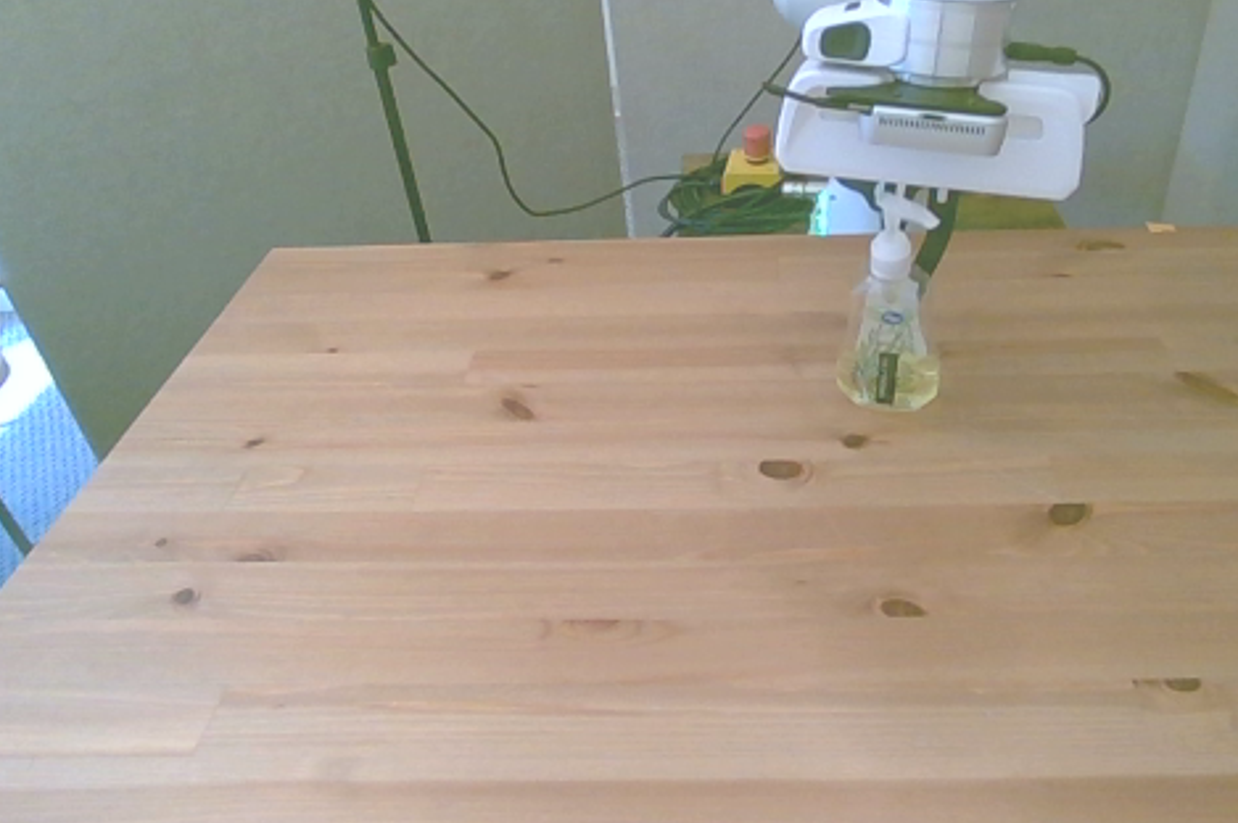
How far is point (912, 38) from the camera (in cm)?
62.2
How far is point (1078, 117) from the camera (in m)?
0.648
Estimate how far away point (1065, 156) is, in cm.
66.0
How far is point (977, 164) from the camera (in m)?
0.672
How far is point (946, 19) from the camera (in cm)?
61.1
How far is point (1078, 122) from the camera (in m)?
0.649
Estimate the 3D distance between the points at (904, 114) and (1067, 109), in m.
0.100
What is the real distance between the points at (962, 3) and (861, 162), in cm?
12.2
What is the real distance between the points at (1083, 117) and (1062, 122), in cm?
1.3
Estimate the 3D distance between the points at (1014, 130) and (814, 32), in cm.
14.2
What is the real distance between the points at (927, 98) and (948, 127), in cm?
3.0
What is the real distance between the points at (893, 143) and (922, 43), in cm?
7.5
